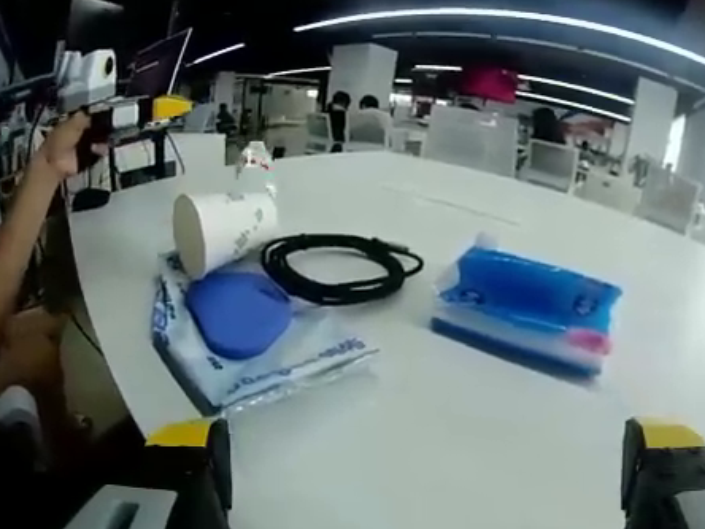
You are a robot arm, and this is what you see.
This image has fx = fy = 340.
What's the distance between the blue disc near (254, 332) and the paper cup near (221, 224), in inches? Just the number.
3.7
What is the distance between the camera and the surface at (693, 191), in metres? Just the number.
1.378
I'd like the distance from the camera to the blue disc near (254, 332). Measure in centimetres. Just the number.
22.0
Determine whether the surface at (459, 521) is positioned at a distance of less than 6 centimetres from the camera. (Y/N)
N.
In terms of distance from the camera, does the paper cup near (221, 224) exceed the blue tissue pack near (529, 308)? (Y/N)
Y.
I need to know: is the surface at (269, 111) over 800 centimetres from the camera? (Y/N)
N.
